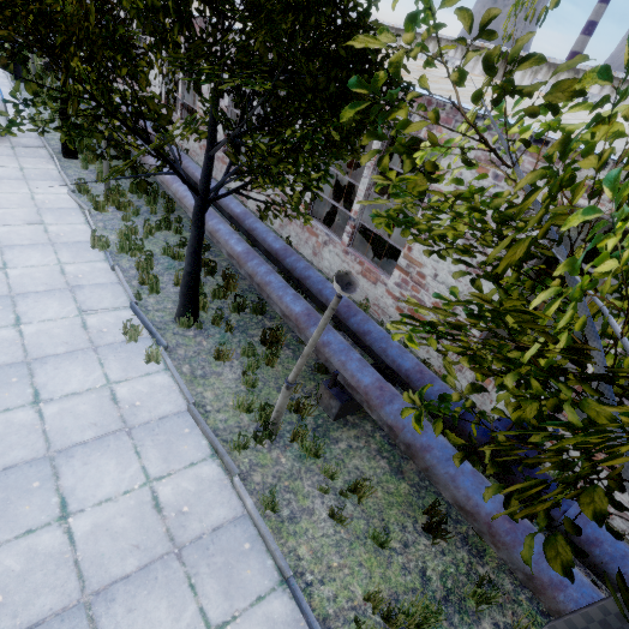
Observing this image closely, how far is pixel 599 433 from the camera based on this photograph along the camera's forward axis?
4.76ft

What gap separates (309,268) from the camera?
875 centimetres

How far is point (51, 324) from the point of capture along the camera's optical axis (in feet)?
23.2

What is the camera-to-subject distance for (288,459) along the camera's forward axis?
606 cm

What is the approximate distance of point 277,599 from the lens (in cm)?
445

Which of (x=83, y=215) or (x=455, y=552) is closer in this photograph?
(x=455, y=552)

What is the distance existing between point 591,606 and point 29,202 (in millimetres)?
13567

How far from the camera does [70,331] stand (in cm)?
705

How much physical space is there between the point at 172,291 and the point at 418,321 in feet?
25.8

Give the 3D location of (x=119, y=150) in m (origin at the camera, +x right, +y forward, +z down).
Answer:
(-7.66, 15.16, -6.39)

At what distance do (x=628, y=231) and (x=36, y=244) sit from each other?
20057 millimetres

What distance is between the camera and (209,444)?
5.90m

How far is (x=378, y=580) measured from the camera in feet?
16.2

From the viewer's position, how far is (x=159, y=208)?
1229cm

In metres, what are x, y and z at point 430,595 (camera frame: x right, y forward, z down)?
(1.52, 4.94, 3.71)

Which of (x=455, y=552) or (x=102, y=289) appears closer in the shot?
(x=455, y=552)

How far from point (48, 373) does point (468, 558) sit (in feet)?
23.4

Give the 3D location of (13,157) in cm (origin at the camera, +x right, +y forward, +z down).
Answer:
(-982, 1253, -508)

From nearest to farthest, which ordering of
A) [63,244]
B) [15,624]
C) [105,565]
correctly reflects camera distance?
[15,624] < [105,565] < [63,244]

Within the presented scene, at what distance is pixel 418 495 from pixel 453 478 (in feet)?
4.16

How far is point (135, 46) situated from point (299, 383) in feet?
20.9

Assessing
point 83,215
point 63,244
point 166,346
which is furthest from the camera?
point 83,215
